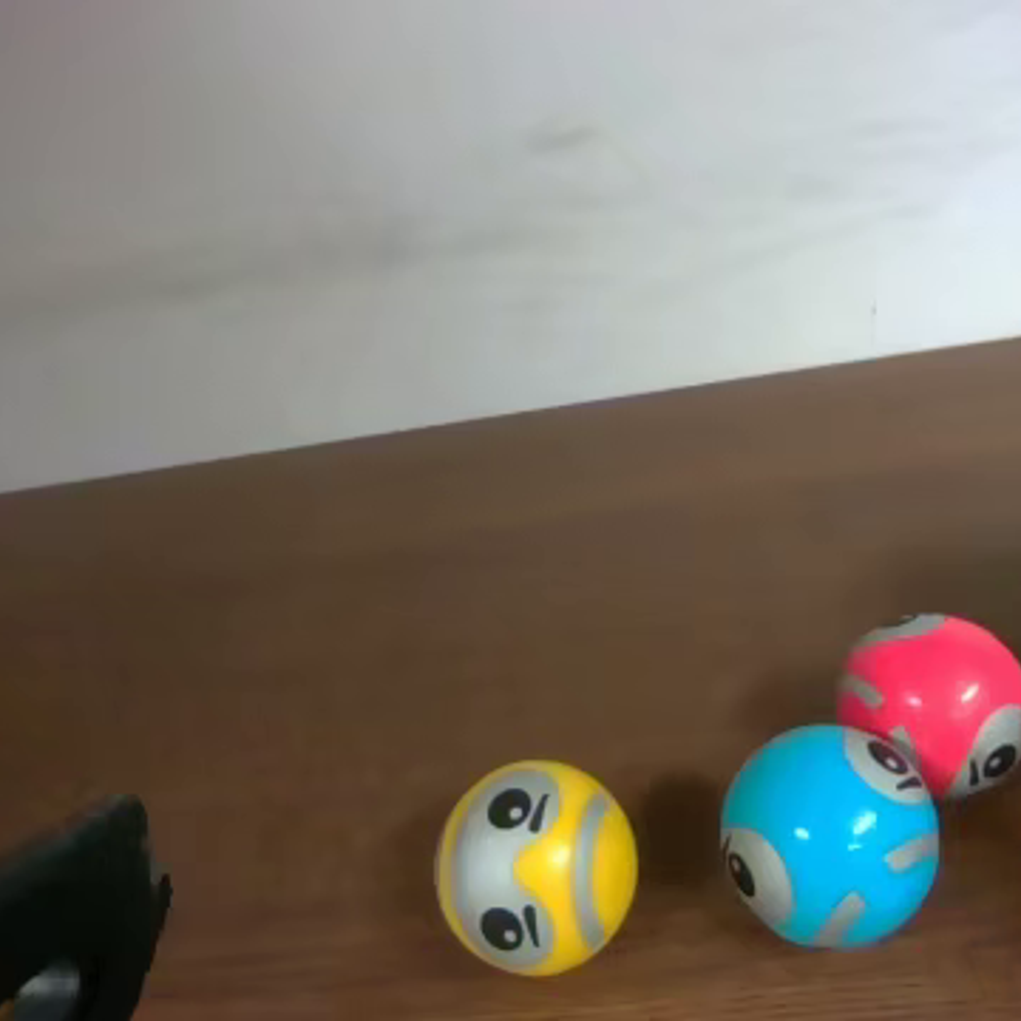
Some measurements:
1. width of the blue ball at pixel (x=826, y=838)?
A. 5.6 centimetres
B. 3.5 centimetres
A
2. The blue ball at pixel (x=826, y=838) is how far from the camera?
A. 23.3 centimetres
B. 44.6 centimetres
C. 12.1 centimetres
A
